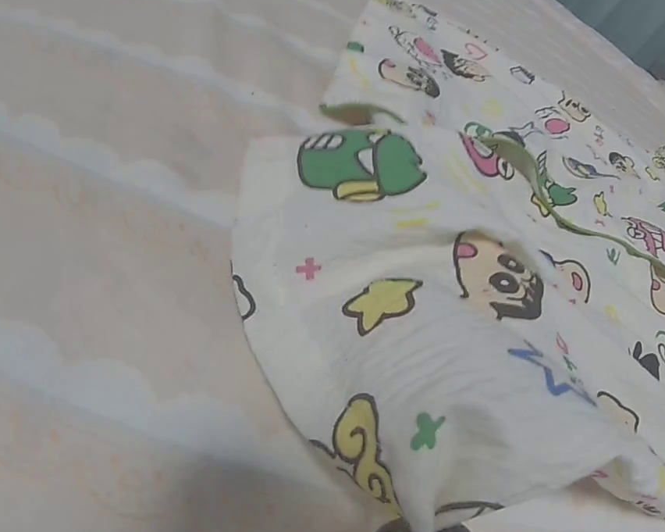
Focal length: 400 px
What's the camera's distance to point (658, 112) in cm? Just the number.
65.0
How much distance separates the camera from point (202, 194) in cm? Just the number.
15.1
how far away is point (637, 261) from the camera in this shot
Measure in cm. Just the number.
22.0
